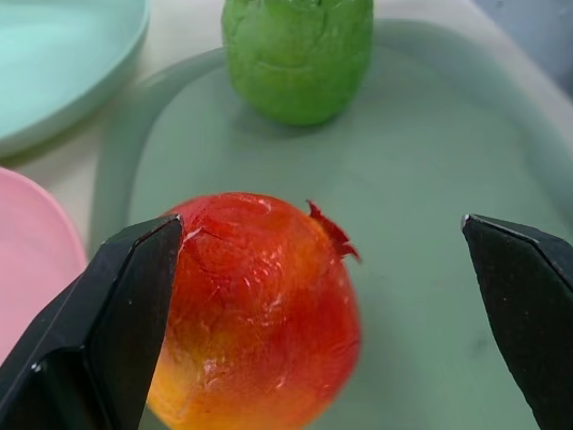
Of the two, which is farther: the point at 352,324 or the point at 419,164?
the point at 419,164

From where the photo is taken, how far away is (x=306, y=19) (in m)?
0.152

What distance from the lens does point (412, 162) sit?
0.600ft

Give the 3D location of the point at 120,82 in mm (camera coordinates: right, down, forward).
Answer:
(-90, -72, 227)

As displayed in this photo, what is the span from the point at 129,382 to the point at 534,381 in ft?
0.239

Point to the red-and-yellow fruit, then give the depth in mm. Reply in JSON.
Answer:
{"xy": [255, 315], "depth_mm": 100}

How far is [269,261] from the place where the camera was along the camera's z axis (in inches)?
4.17

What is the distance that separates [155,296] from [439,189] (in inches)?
4.96

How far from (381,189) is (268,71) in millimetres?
66

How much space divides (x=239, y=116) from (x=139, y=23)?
3.77 inches

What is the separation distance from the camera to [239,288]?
102 mm

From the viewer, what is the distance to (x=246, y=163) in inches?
7.59

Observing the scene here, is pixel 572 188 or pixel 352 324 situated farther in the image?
pixel 572 188

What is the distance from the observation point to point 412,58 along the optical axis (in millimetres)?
220

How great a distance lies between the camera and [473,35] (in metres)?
0.230

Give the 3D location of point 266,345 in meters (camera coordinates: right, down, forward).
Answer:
(-0.005, 0.030, 0.099)

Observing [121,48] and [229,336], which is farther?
[121,48]

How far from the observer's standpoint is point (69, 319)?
63mm

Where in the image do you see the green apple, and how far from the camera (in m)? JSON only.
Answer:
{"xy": [299, 30], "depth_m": 0.152}
